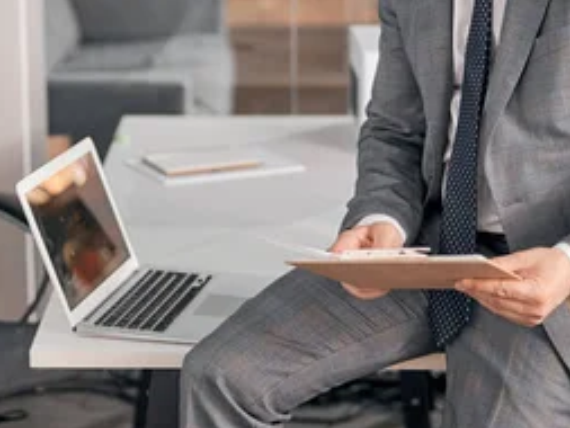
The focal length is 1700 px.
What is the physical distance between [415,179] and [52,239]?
56 centimetres

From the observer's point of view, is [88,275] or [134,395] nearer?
[88,275]

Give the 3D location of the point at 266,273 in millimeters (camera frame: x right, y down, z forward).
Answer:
(-29, 95, 2730)

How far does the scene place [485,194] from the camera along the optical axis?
2422 mm

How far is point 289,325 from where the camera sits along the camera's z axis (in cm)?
242

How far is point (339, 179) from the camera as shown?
3.43m

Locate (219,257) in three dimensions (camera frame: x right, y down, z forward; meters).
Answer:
(-0.11, 0.07, 2.81)

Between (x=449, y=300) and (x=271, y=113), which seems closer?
(x=449, y=300)

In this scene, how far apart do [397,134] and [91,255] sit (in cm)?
51

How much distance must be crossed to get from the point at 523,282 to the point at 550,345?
16 centimetres

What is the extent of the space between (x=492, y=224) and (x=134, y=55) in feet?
8.33

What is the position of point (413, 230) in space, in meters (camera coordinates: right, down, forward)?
(0.19, 0.03, 2.56)

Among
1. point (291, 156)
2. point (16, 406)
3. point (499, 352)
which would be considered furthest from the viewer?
point (16, 406)

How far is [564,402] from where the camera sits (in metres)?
2.26

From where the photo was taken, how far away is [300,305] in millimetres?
2457

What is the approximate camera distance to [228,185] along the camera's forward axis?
334 cm

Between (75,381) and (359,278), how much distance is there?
2360 millimetres

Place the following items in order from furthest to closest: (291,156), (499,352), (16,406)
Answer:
(16,406), (291,156), (499,352)

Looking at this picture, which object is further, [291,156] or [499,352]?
[291,156]

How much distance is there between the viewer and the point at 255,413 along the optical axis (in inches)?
92.9

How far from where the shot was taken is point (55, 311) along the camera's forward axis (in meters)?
2.53

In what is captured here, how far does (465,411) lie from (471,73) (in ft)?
1.55

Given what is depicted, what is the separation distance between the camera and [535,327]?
2.29 m
